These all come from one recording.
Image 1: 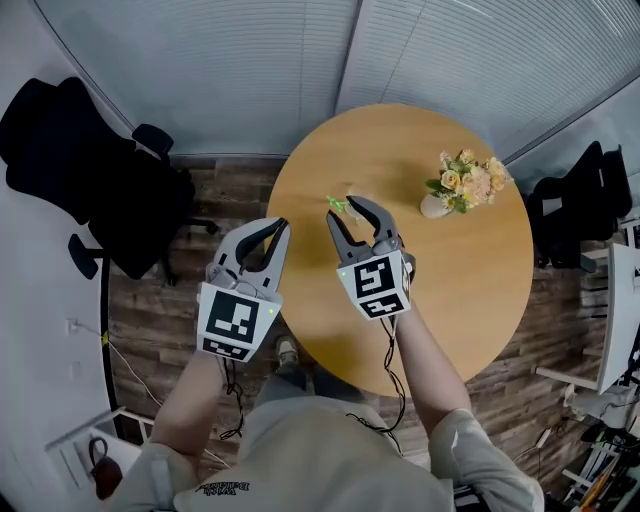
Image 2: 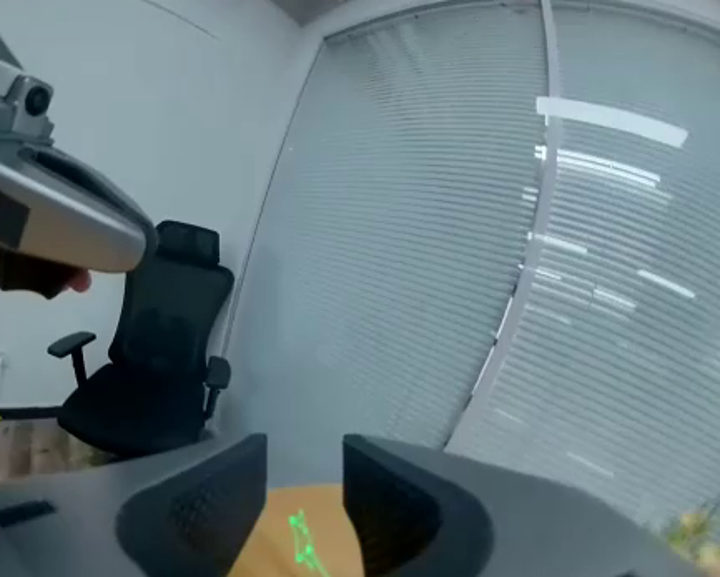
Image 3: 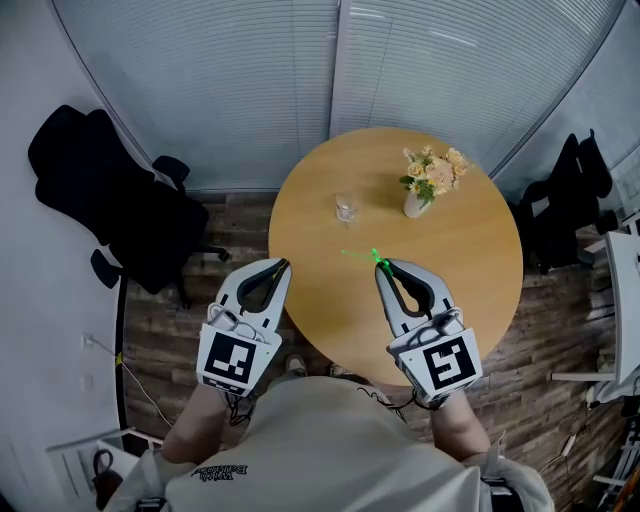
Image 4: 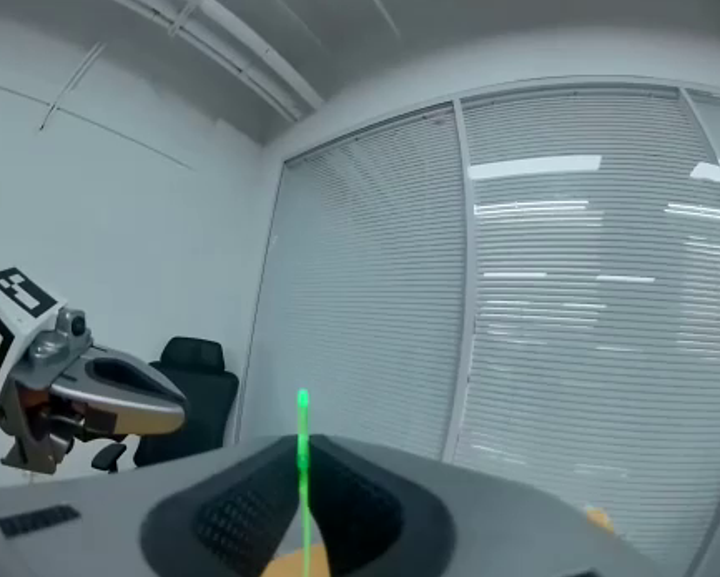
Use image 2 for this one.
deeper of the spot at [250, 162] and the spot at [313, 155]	the spot at [250, 162]
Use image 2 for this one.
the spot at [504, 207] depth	63.0 centimetres
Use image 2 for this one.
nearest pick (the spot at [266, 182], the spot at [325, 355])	the spot at [325, 355]
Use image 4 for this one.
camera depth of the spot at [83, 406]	9.5 centimetres
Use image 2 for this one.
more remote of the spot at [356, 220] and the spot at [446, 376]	the spot at [356, 220]
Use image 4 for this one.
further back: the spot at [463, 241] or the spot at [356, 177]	the spot at [356, 177]
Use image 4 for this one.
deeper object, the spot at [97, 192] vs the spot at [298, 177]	the spot at [298, 177]
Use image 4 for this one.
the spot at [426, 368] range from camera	86.2 centimetres
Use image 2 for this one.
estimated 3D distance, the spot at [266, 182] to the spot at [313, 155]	28.2 centimetres
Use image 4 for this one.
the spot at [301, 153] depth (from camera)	137.7 centimetres
